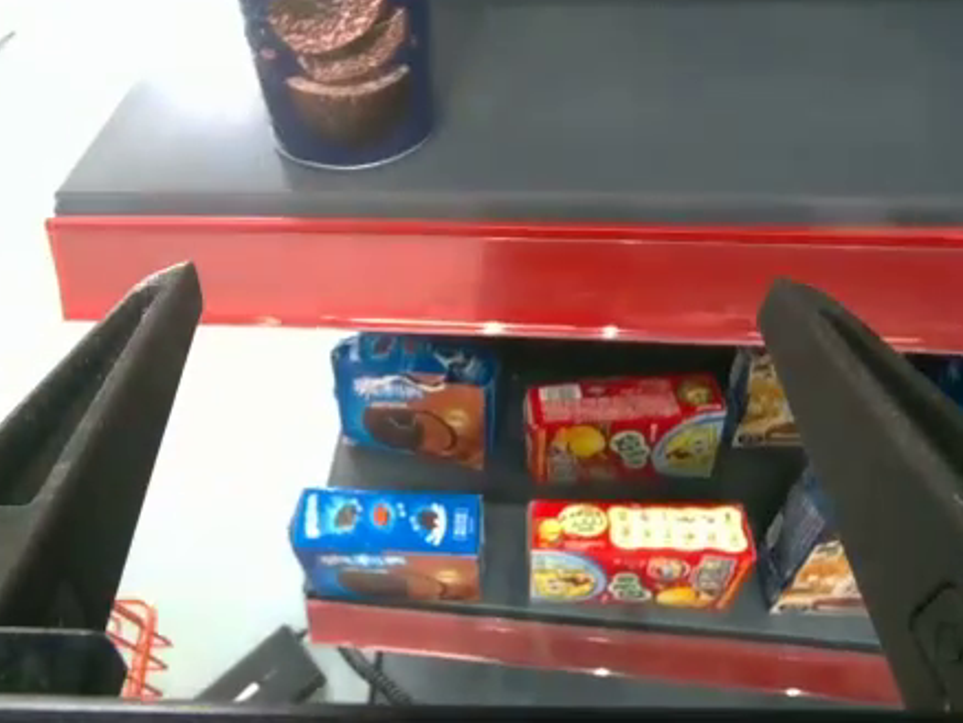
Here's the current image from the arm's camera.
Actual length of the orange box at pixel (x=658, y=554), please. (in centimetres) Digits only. 13.9
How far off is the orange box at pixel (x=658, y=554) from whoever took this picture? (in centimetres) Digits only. 46.1
